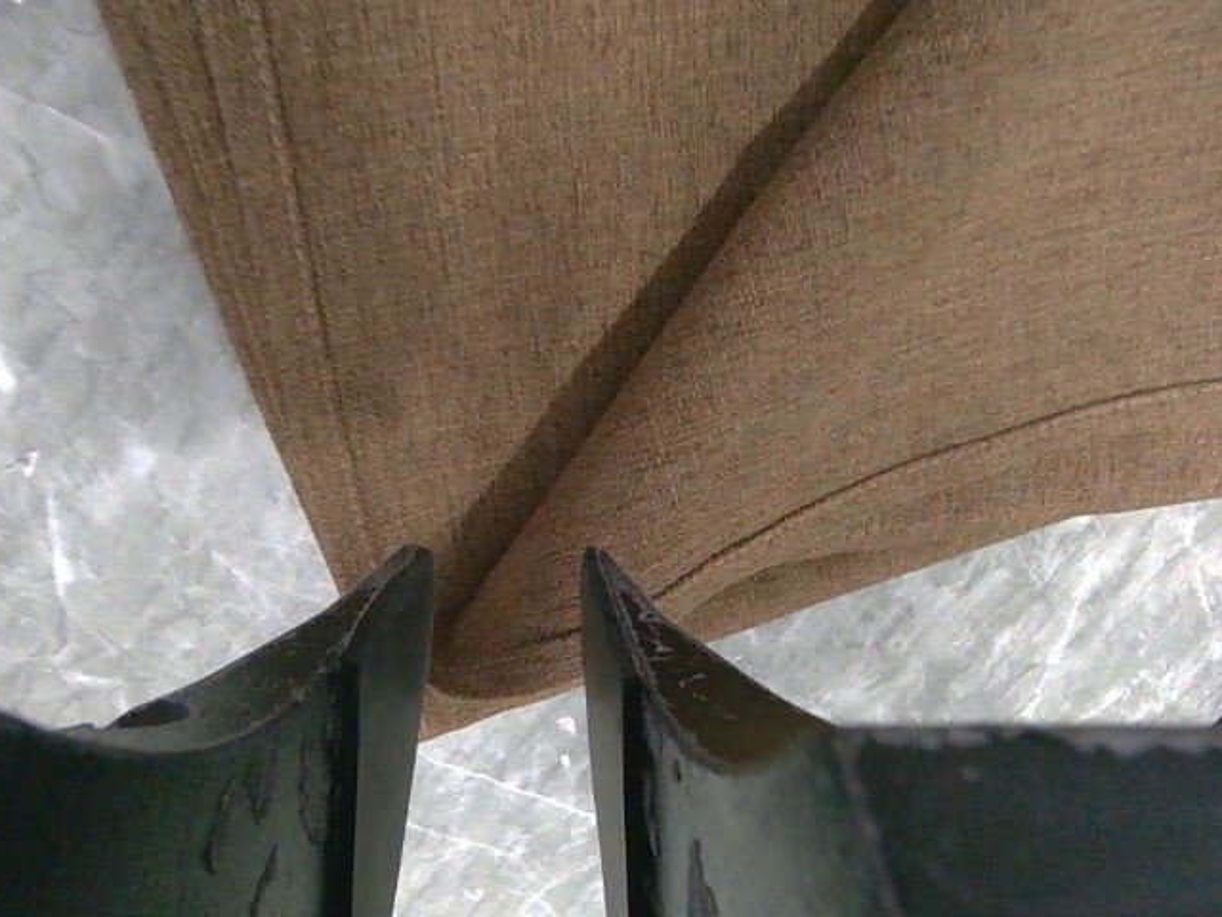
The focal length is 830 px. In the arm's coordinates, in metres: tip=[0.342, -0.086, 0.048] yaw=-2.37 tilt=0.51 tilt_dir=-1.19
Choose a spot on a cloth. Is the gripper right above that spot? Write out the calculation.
Cloth: pixel (768, 295)
Where the gripper would land: (478, 481)
Offset right in the picture ≈ 0.055 m
Offset up in the picture ≈ 0.042 m
Picture right, in the arm's axes = (cos(yaw), sin(yaw)) = (cos(-2.37), sin(-2.37)) = (-0.717, -0.697)
Picture up, in the arm's axes = (-sin(yaw), cos(yaw)) = (0.697, -0.717)
Move = offset right × picture right + offset up × picture up = 0.055 × (-0.717, -0.697) + 0.042 × (0.697, -0.717) = (-0.010, -0.068) m
Goal = tip + move = (0.342, -0.086) + (-0.010, -0.068) = (0.332, -0.154) m
Distance to move = √((-0.010)² + (-0.068)²) = 0.069 m
Lined up (within 0.02 m)? 0.069 ≥ 0.02, so no
